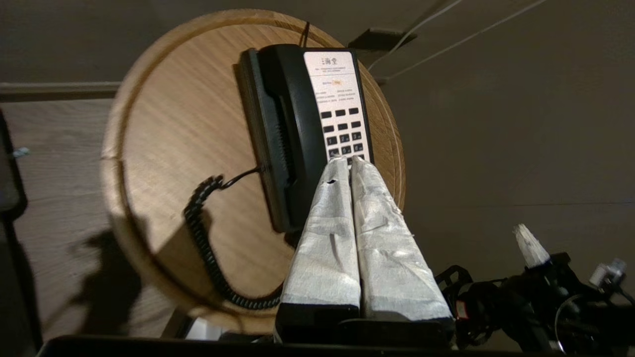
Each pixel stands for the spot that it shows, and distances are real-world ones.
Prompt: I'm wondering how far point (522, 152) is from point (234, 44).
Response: Just about 80.0 cm.

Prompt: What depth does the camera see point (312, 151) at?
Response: Looks like 35.7 cm.

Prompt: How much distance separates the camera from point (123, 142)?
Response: Approximately 32.4 cm.

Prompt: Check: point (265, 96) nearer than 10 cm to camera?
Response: No.

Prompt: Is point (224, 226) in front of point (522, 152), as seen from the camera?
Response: Yes.

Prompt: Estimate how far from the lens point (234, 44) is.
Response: About 39.6 cm from the camera.

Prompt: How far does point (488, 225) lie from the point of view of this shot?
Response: It's about 96.0 cm away.

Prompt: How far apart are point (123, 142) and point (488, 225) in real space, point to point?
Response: Approximately 96.6 cm.

